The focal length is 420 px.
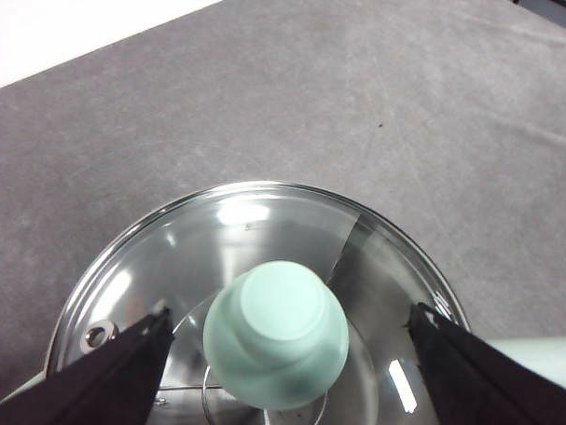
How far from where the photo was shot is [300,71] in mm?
496

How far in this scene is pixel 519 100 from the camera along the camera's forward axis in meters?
0.49

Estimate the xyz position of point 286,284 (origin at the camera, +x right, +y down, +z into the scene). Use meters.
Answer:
(0.001, 0.022, 0.130)

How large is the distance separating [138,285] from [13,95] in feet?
1.19

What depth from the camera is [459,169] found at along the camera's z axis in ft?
1.39

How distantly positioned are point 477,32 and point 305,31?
0.24 m

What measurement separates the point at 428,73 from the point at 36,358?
0.49 meters

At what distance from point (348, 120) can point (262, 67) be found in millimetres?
123

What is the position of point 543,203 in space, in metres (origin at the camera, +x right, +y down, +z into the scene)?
(0.250, -0.009, 0.404)

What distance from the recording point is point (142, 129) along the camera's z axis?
42.0 cm

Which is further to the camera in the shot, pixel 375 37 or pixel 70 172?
pixel 375 37

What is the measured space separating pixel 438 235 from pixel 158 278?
273 millimetres

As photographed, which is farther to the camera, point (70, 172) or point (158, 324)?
point (70, 172)

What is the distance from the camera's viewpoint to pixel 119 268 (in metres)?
0.17

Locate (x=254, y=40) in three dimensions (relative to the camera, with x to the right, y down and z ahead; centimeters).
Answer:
(-3.5, -21.1, 52.3)

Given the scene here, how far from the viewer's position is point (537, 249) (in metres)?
0.37

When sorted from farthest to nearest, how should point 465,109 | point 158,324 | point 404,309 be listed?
1. point 465,109
2. point 404,309
3. point 158,324

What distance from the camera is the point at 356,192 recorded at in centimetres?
39.7

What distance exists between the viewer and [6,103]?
42.6 centimetres

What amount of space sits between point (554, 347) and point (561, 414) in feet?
0.51

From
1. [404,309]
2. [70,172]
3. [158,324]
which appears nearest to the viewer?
[158,324]

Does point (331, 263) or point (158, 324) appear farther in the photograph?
point (331, 263)

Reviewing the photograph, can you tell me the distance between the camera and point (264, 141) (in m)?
0.43
